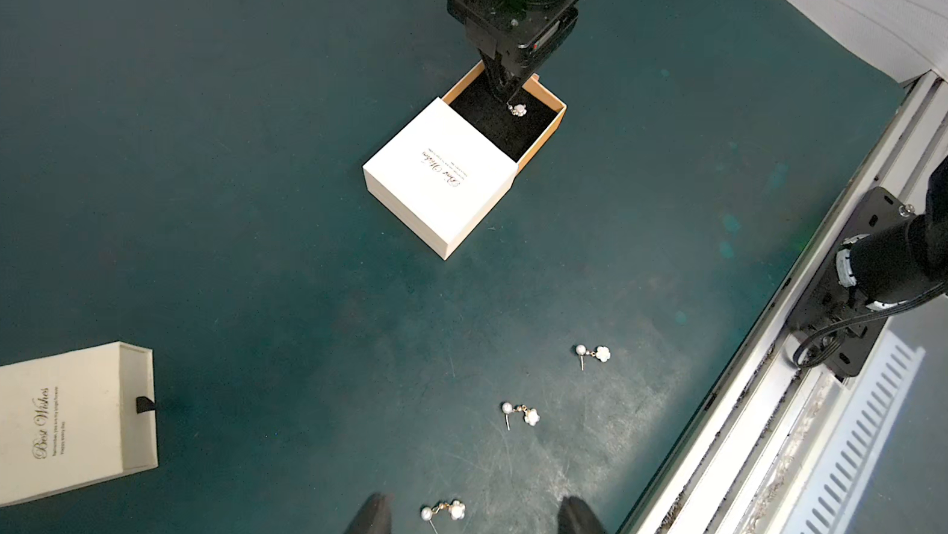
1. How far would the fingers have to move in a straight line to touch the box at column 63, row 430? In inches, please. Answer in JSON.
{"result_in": 11.7}
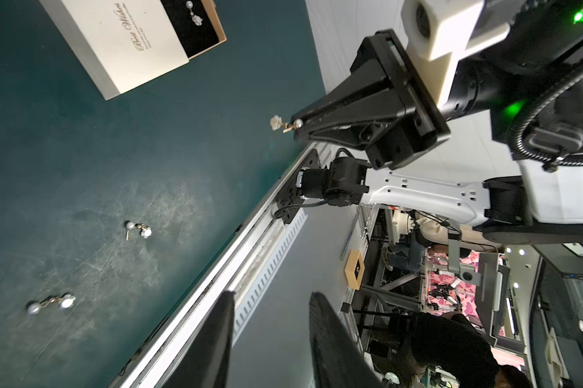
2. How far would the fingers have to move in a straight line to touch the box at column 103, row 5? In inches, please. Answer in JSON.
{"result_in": 10.6}
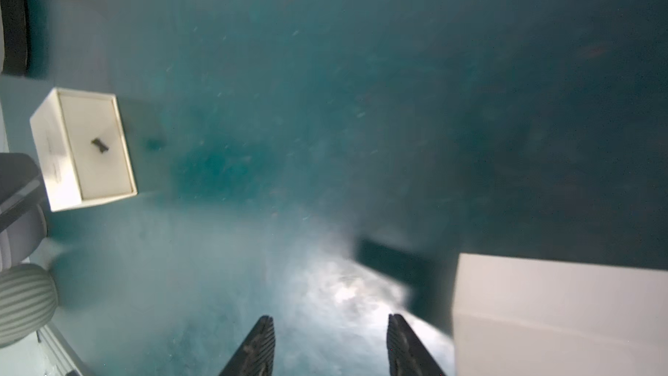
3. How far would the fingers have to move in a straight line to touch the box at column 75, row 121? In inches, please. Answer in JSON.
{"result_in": 9.6}
